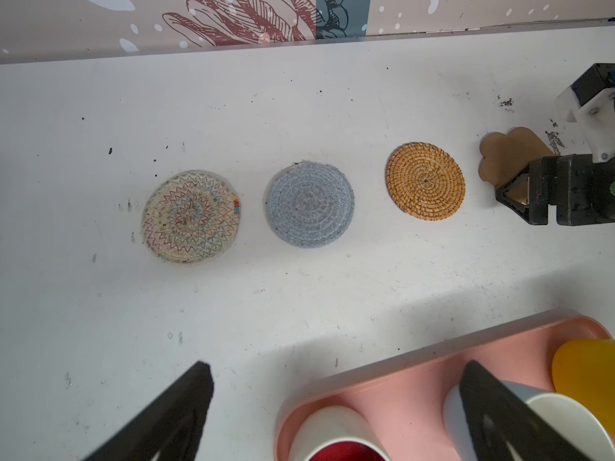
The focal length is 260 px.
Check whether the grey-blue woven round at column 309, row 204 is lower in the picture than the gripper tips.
no
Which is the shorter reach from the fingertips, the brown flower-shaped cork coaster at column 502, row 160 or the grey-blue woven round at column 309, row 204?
the grey-blue woven round
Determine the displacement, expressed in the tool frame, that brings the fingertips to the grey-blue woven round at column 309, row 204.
1.2 inches to the left, then 1.2 inches down, then 9.0 inches forward
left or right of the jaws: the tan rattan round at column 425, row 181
right
